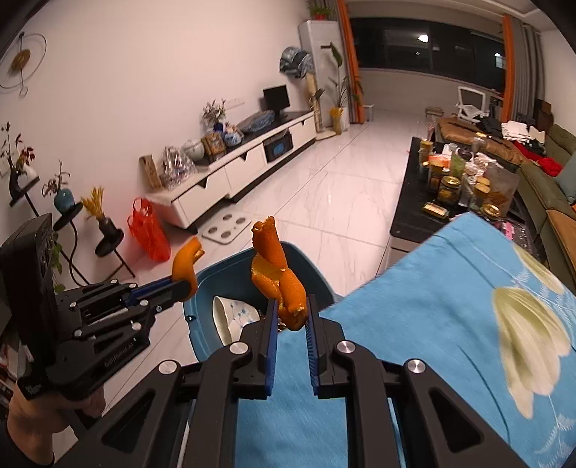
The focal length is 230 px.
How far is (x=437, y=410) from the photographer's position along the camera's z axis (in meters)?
0.042

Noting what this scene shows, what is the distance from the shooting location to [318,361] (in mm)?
68

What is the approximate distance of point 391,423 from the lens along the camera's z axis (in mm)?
38

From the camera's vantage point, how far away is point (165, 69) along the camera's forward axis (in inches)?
54.87

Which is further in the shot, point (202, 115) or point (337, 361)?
point (202, 115)

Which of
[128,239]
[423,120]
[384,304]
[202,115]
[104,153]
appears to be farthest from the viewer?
[423,120]

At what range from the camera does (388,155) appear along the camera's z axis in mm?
2486

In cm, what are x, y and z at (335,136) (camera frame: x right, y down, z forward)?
(70.9, -146.7, 319.3)

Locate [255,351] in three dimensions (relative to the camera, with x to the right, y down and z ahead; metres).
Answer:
(-0.012, 0.042, 0.075)

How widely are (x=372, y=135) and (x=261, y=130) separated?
5.855 feet

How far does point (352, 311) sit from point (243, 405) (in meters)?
0.137

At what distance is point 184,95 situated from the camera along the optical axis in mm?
1671

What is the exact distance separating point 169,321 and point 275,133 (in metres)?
2.036

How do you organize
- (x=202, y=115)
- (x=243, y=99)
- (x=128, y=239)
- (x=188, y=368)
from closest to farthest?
(x=188, y=368), (x=128, y=239), (x=202, y=115), (x=243, y=99)

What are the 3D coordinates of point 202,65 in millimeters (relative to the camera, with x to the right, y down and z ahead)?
(-825, -1651, 1694)

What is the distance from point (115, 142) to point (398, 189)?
2.372 meters

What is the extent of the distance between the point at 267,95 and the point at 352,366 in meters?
3.040

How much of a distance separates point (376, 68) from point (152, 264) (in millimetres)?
4842

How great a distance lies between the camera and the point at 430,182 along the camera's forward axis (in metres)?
0.928

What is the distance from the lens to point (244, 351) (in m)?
0.071

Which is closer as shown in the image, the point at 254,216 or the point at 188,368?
the point at 188,368

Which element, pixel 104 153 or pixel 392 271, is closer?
pixel 392 271

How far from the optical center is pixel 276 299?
4.67 inches
